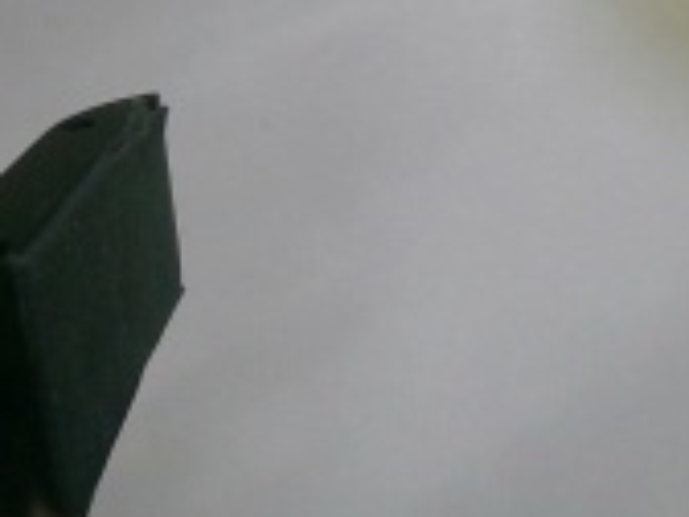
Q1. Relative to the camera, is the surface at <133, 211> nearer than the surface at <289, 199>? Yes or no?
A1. yes

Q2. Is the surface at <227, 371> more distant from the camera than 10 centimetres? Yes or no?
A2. yes

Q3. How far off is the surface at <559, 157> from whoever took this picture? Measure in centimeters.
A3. 21.1 centimetres

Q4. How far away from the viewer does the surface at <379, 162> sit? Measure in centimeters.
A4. 19.7 centimetres

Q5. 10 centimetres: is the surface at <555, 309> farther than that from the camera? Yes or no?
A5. yes

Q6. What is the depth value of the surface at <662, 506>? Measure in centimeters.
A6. 19.2 centimetres

